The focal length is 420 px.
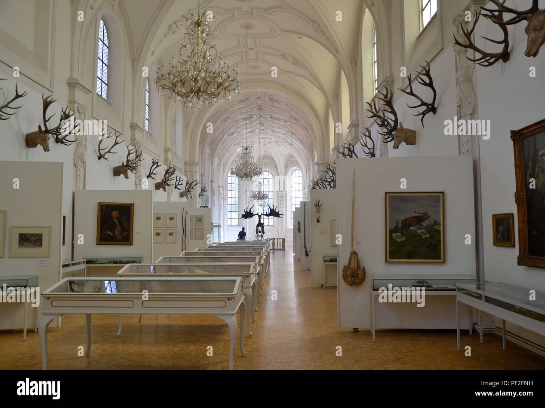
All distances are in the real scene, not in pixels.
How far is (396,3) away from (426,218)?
21.7 feet

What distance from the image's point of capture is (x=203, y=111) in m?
25.5

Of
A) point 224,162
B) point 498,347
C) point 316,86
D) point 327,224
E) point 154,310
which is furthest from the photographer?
point 224,162

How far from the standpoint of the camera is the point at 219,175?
38904 millimetres

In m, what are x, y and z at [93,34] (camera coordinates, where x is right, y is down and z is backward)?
(-5.05, -4.79, -11.81)

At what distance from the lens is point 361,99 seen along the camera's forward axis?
572 inches

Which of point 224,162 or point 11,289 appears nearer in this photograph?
point 11,289

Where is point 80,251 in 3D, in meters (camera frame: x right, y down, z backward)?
(-4.70, 1.17, -10.26)

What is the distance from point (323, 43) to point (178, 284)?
13.3 meters

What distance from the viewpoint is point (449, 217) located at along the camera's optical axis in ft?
21.5

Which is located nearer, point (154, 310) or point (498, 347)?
point (154, 310)

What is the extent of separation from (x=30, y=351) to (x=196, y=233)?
465 inches

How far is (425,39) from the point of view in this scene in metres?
9.09

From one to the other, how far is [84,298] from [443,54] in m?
7.23

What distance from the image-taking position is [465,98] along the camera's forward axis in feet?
22.3

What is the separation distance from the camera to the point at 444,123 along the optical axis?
7584 mm

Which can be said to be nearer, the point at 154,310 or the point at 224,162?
the point at 154,310

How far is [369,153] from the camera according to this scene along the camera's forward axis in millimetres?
12780

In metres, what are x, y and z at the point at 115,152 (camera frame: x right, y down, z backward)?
(-4.74, -1.56, -12.69)

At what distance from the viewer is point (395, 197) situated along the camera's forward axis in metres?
6.57

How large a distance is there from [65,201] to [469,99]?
8.80 m

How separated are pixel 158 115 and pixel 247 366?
607 inches

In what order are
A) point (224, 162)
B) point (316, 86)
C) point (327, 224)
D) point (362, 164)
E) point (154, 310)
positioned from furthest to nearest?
point (224, 162)
point (316, 86)
point (327, 224)
point (362, 164)
point (154, 310)
